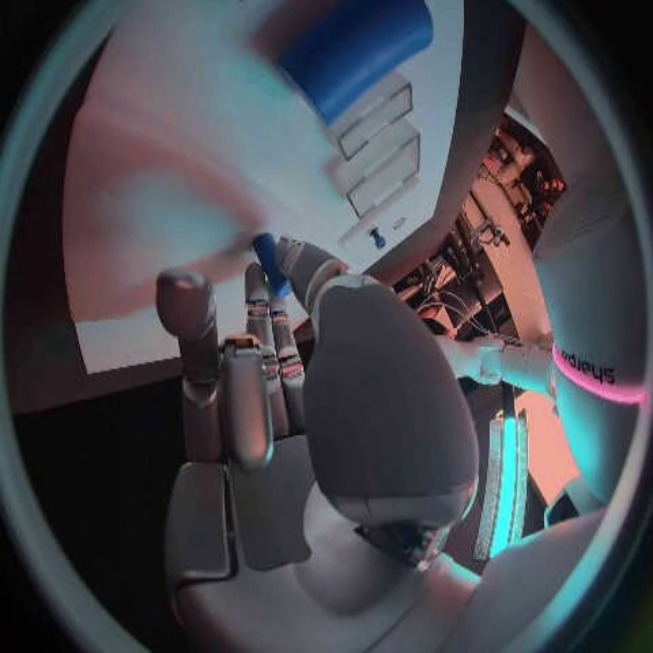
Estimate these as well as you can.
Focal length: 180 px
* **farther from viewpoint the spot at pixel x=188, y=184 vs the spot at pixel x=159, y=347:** spot at pixel x=159, y=347
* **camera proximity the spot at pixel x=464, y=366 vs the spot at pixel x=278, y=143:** spot at pixel x=278, y=143
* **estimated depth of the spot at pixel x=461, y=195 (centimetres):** 27
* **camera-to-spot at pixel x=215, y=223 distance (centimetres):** 10
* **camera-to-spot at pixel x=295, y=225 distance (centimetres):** 15
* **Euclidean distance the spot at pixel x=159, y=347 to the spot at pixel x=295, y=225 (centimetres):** 19
